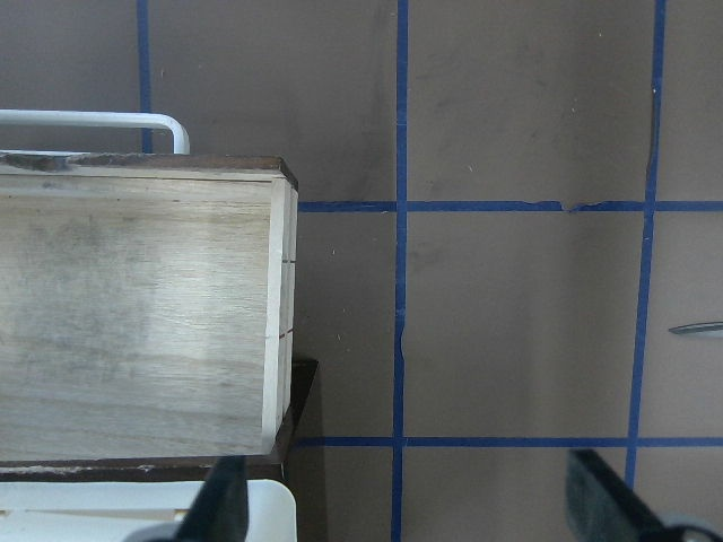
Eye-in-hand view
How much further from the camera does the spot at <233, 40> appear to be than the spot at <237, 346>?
About 8.7 cm
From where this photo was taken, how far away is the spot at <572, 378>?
About 52.7 cm
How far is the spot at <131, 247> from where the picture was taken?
About 40.4 cm
